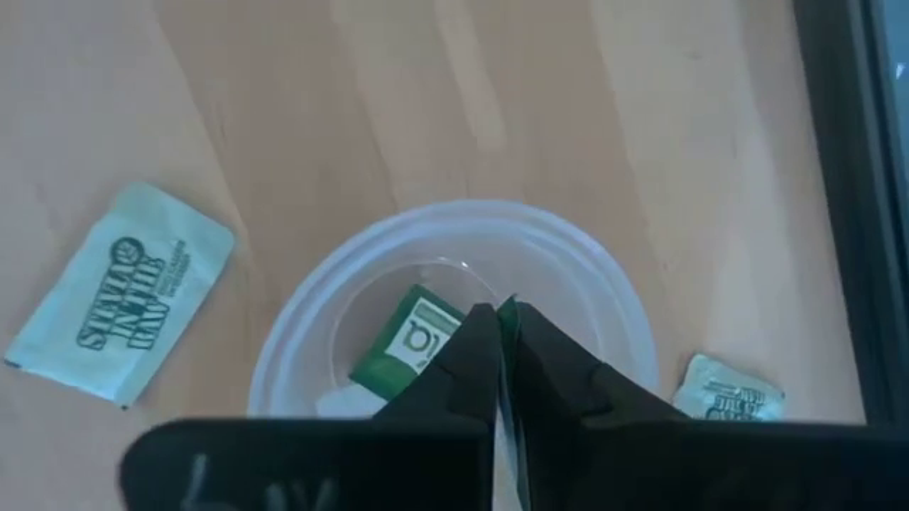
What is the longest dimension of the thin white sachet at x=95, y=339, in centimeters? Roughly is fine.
approx. 6 centimeters
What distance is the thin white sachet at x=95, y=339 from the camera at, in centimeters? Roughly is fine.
approx. 13 centimeters
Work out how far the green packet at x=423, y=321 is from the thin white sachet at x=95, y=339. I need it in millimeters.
approx. 95 millimeters
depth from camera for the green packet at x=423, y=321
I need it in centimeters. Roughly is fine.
approx. 15 centimeters
